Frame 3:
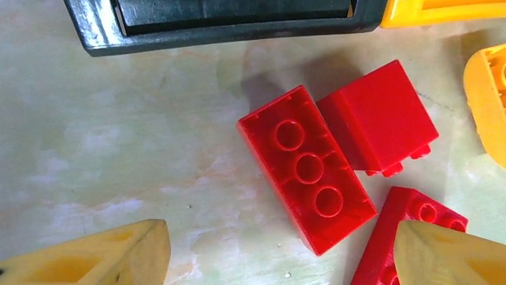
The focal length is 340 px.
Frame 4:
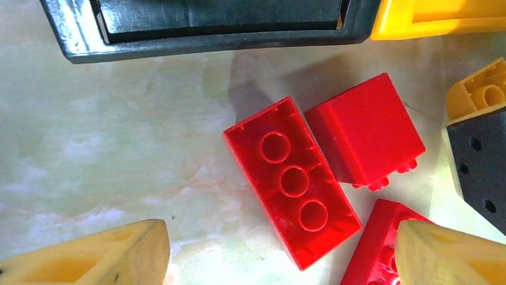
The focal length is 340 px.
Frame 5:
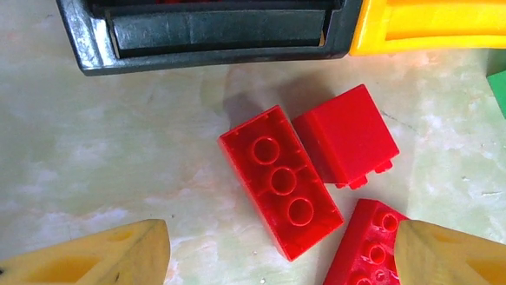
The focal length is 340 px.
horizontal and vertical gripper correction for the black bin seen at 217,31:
left: 2.8 centimetres, up: 3.0 centimetres
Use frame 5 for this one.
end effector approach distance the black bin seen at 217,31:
7.3 centimetres
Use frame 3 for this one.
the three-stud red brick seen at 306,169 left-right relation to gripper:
right
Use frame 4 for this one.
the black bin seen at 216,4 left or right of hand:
left
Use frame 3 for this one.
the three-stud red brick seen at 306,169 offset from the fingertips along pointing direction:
4.6 centimetres
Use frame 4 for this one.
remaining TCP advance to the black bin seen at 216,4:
5.8 centimetres
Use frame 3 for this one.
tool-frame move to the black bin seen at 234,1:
left: 1.9 centimetres, up: 4.5 centimetres, forward: 6.3 centimetres
